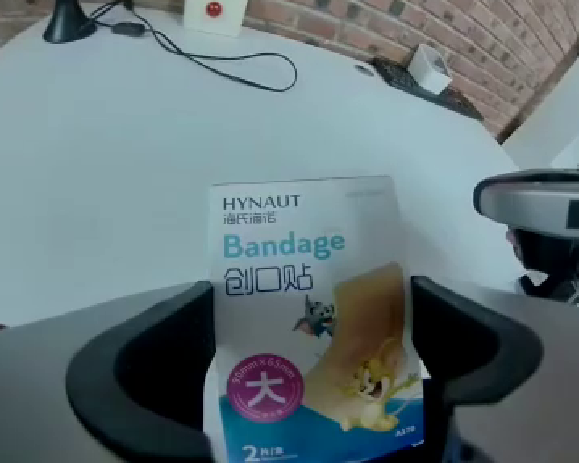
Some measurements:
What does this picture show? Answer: A black gripper is around a box of Hynaut bandages with cartoon characters on it, with a white table and a brick wall behind.
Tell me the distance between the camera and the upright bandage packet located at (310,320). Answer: 11cm
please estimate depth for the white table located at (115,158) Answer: 20cm
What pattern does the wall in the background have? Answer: A brick pattern
